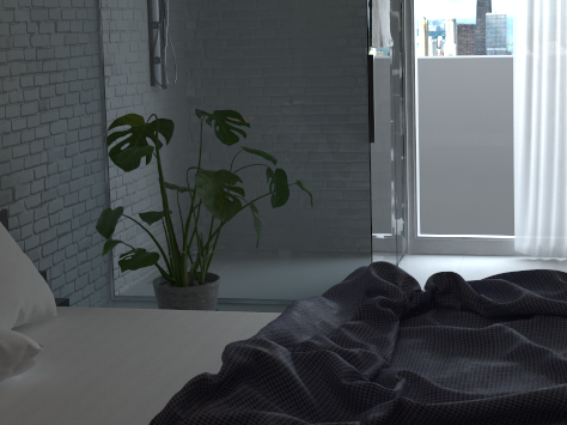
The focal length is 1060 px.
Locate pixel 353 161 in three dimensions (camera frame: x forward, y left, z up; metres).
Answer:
(5.27, -0.35, 0.26)

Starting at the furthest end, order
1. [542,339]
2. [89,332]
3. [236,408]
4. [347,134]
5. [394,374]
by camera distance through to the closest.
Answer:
1. [347,134]
2. [89,332]
3. [542,339]
4. [394,374]
5. [236,408]

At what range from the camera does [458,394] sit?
2.58 meters

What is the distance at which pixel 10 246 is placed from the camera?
3.66 m

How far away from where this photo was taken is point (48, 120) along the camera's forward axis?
4.99 meters

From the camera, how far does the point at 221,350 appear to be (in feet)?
11.0

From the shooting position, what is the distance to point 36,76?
4.86 m

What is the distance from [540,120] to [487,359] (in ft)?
11.5

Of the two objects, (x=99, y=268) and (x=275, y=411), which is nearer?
(x=275, y=411)

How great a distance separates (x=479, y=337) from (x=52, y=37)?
113 inches

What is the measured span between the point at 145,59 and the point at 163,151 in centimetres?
48

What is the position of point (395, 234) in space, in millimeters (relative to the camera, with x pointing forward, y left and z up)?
(6094, -646, -124)

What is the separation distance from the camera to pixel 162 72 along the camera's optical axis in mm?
5438

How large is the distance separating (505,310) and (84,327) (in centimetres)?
144

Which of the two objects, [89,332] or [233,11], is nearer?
[89,332]

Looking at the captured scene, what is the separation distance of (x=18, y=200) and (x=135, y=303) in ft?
3.61

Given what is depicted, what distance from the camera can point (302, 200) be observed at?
17.6 ft

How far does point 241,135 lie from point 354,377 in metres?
2.87

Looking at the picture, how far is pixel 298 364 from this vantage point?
8.84 ft

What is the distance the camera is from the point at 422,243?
6480 mm

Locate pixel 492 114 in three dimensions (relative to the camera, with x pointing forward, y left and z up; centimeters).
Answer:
(628, -126, 59)

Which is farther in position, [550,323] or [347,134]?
[347,134]

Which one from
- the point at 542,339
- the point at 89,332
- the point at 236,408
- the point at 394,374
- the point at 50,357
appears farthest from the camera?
the point at 89,332
